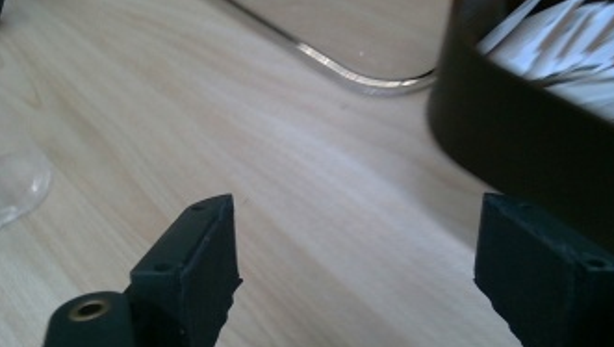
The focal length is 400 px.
Input: Compute the depth of the dark box at (562, 154) in camera coordinates. (Unit: inches) Answer in a sentence.
Output: The estimated depth of the dark box at (562, 154) from the camera is 5.6 inches.
Input: Compute the depth of the surface at (475, 203) in camera coordinates. (Unit: inches) Answer in a sentence.
Output: The estimated depth of the surface at (475, 203) from the camera is 7.1 inches.
Input: Compute the depth of the surface at (319, 164) in camera coordinates. (Unit: inches) Answer in a sentence.
Output: The estimated depth of the surface at (319, 164) from the camera is 7.8 inches.
Input: Compute the depth of the surface at (78, 78) in camera coordinates. (Unit: inches) Answer in a sentence.
Output: The estimated depth of the surface at (78, 78) from the camera is 9.6 inches.
Input: Compute the depth of the surface at (496, 130) in camera coordinates. (Unit: inches) Answer in a sentence.
Output: The estimated depth of the surface at (496, 130) from the camera is 6.3 inches.
Input: Compute the depth of the surface at (149, 28) in camera coordinates. (Unit: inches) Answer in a sentence.
Output: The estimated depth of the surface at (149, 28) from the camera is 10.5 inches.
Input: distance camera the surface at (392, 69)
(Unit: inches) Answer in a sentence.
Output: The surface at (392, 69) appears at a camera distance of 9.1 inches.
Input: How far into the scene is the surface at (21, 221), counting from the camera (inches)? Answer in a sentence.
Output: The distance between the lens and the surface at (21, 221) is 7.5 inches.
